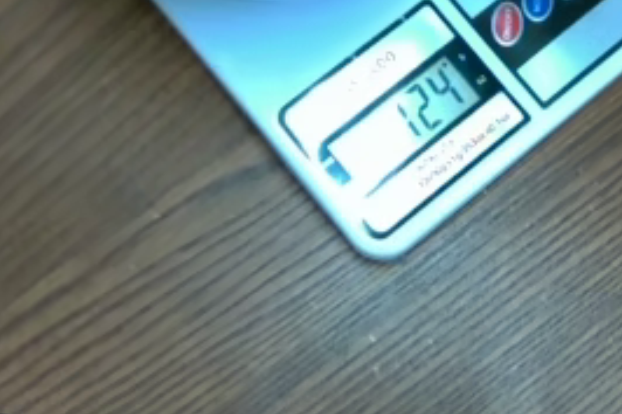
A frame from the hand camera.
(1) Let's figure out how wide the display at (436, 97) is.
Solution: 0.020 metres
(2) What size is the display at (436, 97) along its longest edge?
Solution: 0.052 metres
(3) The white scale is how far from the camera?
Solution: 0.261 metres
